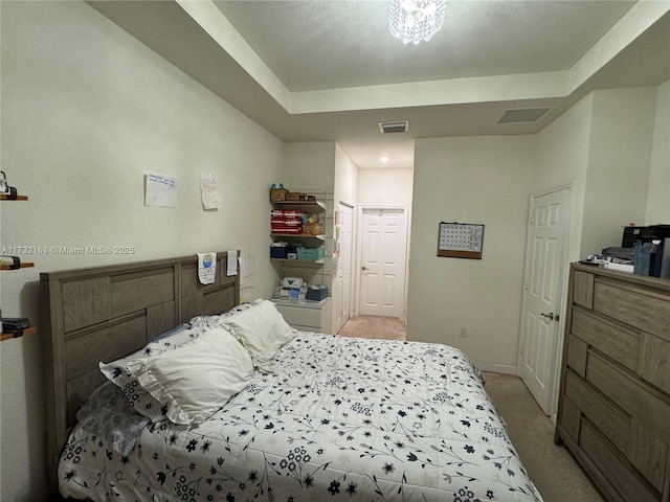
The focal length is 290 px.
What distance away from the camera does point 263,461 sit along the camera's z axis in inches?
46.3

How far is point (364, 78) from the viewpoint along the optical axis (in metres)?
2.45

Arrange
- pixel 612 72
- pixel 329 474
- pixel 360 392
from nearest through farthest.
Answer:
pixel 329 474 < pixel 360 392 < pixel 612 72

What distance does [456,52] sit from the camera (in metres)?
2.06

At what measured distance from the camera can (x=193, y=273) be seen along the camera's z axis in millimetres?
2094

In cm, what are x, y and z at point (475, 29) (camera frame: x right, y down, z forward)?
(87, -137, 182)

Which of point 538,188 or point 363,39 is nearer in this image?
point 363,39

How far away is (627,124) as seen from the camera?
2.11 meters

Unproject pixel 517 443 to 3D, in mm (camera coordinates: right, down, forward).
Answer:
(1370, 1449, 2207)

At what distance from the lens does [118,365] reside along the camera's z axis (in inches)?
52.2

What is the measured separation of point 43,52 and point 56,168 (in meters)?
0.48

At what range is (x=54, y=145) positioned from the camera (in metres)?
1.31

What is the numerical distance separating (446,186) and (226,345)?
284 centimetres

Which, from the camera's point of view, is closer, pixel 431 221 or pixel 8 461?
pixel 8 461

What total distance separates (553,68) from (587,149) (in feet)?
2.18

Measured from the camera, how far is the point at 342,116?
109 inches

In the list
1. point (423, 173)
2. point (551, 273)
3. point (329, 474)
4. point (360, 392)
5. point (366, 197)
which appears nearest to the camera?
point (329, 474)

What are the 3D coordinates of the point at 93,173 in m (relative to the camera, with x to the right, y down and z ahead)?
(-1.21, -0.39, 1.48)

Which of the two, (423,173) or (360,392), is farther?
(423,173)

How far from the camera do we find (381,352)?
2.14 m

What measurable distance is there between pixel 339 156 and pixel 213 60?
2054 millimetres

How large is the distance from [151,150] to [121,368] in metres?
1.25

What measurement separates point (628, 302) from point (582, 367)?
0.61 meters
